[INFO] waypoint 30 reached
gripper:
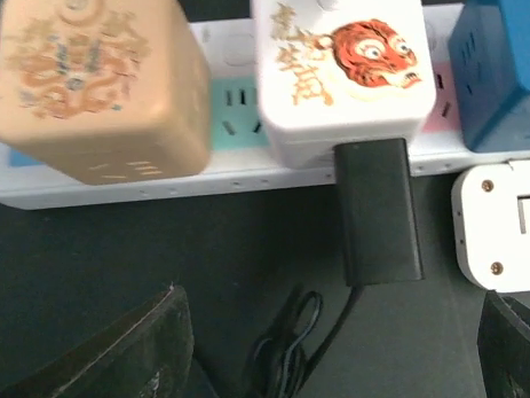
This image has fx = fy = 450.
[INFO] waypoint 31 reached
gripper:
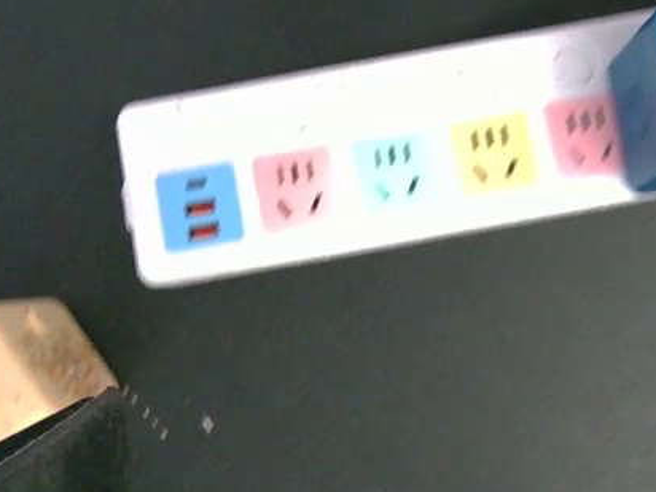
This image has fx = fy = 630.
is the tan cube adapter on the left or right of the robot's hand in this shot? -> left
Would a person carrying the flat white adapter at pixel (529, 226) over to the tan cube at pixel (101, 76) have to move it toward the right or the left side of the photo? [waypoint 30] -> left
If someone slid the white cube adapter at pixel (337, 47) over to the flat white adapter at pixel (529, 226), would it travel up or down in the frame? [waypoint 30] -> down
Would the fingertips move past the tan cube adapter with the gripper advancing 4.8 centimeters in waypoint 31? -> No.
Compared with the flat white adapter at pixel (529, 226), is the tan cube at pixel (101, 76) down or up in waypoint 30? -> up
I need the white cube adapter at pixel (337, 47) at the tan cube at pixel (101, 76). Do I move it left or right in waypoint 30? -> left
